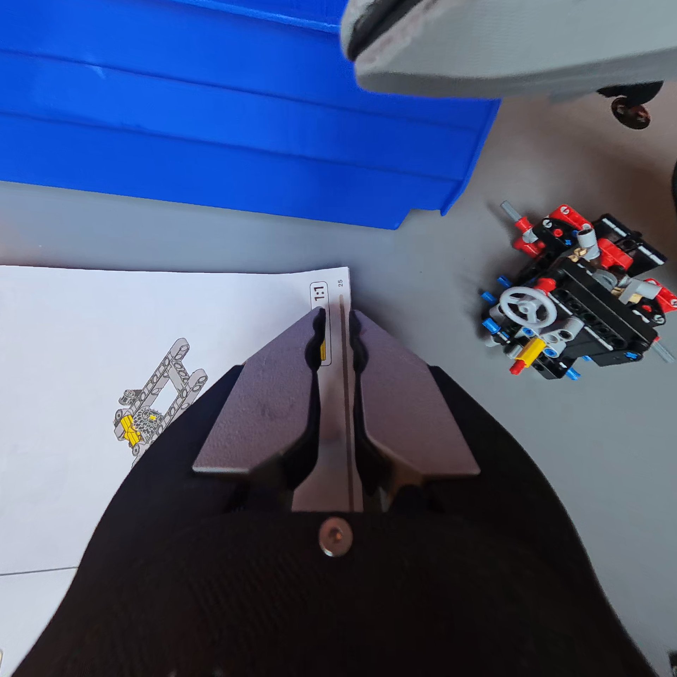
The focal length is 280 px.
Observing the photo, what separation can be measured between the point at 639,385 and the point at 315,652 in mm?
234

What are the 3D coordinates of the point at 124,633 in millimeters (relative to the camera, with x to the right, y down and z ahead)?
(-30, 41, 40)

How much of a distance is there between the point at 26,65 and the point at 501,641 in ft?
0.645

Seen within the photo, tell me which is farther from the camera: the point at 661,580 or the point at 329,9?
the point at 329,9

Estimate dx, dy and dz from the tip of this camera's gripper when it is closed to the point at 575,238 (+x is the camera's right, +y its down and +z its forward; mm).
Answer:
(139, -43, 14)

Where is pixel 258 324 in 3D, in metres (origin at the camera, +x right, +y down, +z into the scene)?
(-0.043, -0.008, 0.155)

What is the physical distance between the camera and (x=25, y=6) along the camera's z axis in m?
0.081

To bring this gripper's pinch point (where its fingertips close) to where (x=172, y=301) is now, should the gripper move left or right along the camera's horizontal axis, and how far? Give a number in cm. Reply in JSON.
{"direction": "left", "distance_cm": 8.9}

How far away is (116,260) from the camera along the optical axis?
0.516 feet

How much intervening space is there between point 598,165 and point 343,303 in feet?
0.786

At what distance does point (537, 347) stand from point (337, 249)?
12.4cm

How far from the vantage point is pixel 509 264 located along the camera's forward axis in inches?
7.43

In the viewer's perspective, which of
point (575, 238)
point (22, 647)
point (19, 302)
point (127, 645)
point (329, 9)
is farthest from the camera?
point (329, 9)

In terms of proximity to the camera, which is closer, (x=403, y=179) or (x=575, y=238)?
(x=403, y=179)

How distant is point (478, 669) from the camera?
3.7 cm

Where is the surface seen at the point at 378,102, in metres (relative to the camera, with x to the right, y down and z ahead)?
(0.014, -0.084, 0.101)

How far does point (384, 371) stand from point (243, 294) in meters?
0.101

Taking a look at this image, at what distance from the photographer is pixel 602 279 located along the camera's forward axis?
0.154 m

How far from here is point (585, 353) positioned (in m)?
0.147

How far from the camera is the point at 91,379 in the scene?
13.8 cm

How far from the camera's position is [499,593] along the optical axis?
43 millimetres

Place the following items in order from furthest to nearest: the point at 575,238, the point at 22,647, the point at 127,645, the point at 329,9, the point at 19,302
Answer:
the point at 329,9 > the point at 575,238 > the point at 19,302 > the point at 22,647 > the point at 127,645

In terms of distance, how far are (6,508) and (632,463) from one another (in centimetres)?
31.2

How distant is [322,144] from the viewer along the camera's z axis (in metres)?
0.121

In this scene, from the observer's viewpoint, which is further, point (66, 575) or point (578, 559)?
point (66, 575)

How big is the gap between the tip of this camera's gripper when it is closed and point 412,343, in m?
0.049

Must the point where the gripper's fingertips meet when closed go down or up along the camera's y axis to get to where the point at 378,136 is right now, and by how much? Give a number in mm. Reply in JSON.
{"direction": "up", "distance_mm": 66}
